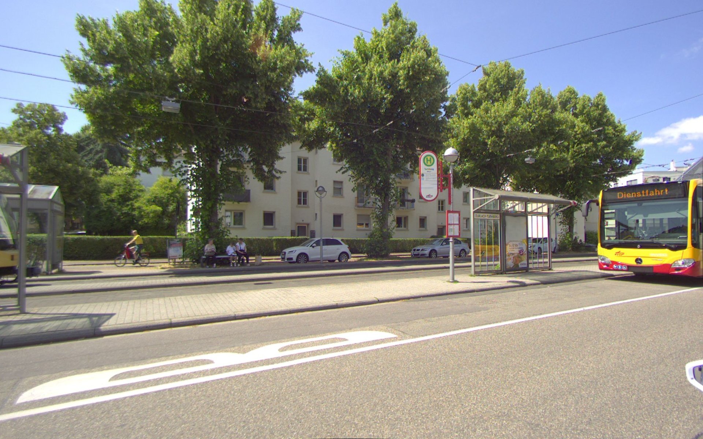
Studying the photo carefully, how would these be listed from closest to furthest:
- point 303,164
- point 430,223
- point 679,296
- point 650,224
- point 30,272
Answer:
point 679,296
point 30,272
point 650,224
point 303,164
point 430,223

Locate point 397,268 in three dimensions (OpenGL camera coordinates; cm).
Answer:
(167, -170, -1388)

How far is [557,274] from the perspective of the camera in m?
11.6

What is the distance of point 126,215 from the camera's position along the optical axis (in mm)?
37266

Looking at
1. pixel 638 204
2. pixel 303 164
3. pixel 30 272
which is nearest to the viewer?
pixel 30 272

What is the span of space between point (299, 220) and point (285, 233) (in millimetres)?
1984

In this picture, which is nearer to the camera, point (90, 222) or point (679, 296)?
point (679, 296)

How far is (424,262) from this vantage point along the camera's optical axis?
1606cm

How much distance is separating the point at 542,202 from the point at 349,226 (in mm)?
22691

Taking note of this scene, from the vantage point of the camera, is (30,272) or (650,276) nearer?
(30,272)

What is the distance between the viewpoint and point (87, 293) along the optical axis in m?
8.65

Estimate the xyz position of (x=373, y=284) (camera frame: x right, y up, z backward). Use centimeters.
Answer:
(51, -153, -929)

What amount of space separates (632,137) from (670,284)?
2397cm

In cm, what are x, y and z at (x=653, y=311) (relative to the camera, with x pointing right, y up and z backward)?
(541, -156, -651)

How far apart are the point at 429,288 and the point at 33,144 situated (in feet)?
138

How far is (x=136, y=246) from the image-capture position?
18.0 metres

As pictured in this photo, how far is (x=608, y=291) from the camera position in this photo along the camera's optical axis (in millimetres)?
8722

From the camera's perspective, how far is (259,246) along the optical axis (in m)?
25.6

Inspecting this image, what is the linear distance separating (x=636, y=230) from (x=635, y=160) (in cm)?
2448

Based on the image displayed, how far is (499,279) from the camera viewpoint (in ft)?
34.0

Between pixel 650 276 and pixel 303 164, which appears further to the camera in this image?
pixel 303 164

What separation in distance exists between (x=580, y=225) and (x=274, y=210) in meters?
39.7

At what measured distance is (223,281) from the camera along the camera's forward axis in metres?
10.5
